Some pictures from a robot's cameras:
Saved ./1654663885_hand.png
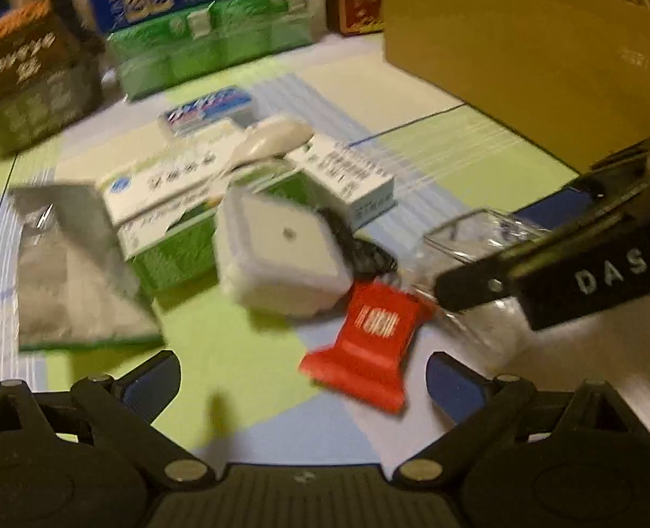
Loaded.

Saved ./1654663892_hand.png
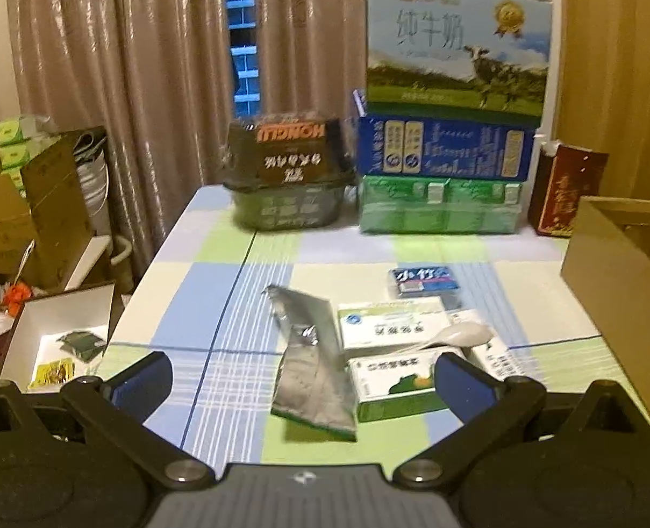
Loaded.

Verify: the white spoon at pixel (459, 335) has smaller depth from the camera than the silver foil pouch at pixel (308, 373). no
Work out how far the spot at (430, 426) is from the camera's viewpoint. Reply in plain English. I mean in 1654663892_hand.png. The distance from the camera to the spot at (430, 426) is 33.5 cm.
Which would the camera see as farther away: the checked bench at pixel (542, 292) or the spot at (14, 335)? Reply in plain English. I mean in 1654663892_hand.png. Of the checked bench at pixel (542, 292) and the spot at (14, 335), the one sitting further away is the spot at (14, 335).
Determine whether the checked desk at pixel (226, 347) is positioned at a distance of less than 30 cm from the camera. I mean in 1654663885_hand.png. yes
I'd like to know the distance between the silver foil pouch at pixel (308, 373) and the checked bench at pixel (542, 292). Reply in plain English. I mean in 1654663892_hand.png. From the silver foil pouch at pixel (308, 373) to the checked bench at pixel (542, 292) it is 35.4 cm.
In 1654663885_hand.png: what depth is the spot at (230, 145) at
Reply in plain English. The z-distance from the camera to the spot at (230, 145) is 28.5 cm.
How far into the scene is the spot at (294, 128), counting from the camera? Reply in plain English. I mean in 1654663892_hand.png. From the lens, the spot at (294, 128) is about 54.1 cm away.
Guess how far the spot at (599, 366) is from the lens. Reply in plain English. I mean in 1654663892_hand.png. The spot at (599, 366) is at a depth of 37.4 cm.
